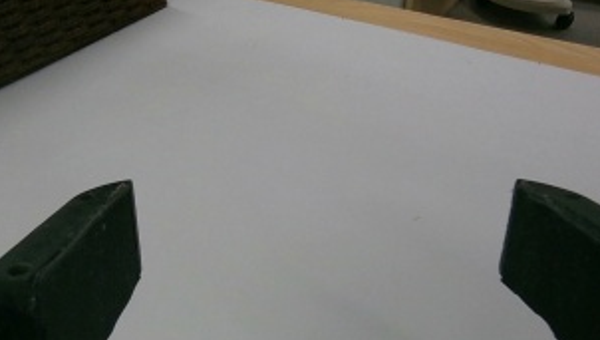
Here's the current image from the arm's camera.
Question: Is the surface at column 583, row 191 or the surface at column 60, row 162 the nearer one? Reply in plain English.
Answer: The surface at column 583, row 191 is the nearer one.

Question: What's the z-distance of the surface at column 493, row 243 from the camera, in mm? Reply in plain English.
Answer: Looks like 247 millimetres.

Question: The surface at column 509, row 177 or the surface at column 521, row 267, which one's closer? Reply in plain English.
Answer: The surface at column 521, row 267 is in front.

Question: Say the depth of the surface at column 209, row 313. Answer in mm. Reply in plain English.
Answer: I'd say 223 millimetres.

